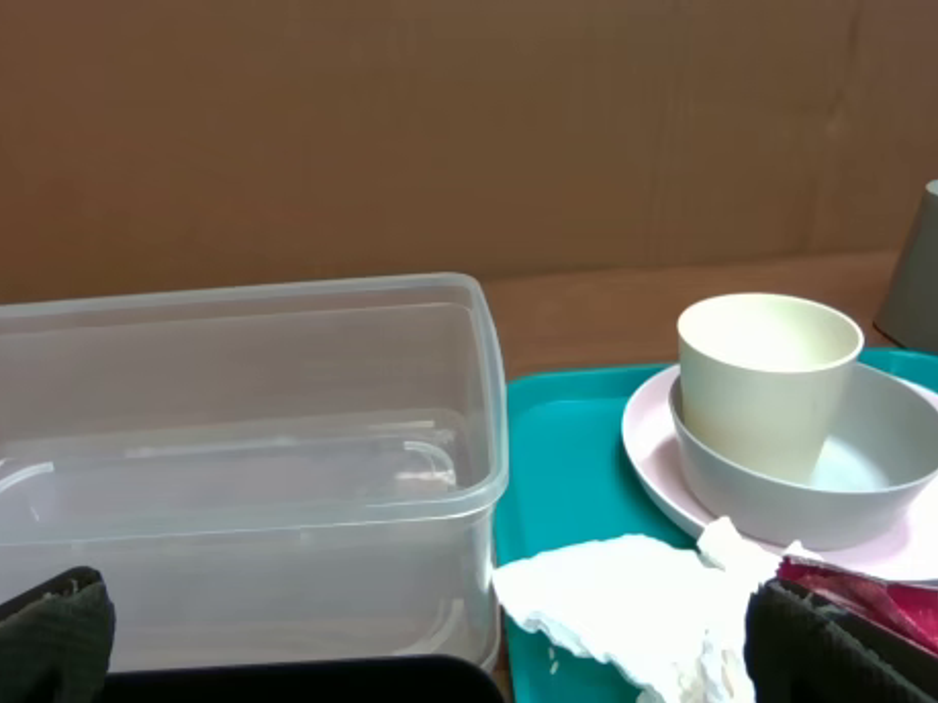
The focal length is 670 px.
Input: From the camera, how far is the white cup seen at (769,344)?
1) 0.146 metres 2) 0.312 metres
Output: 2) 0.312 metres
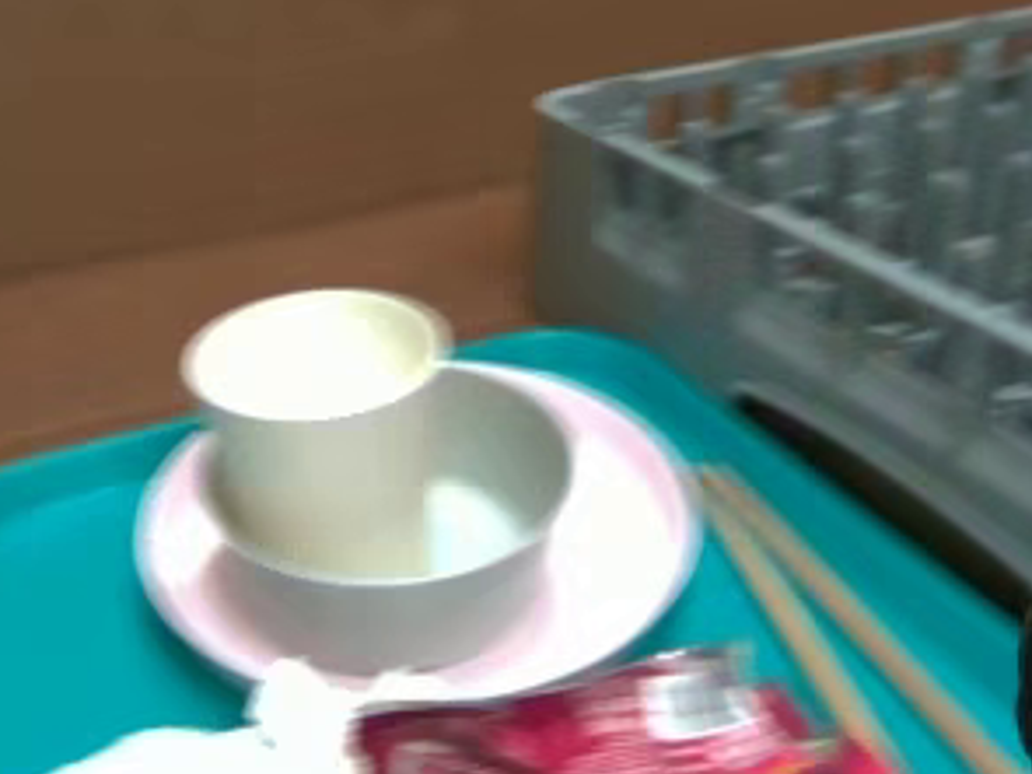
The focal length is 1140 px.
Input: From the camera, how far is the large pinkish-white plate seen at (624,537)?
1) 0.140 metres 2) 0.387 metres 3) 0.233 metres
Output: 2) 0.387 metres
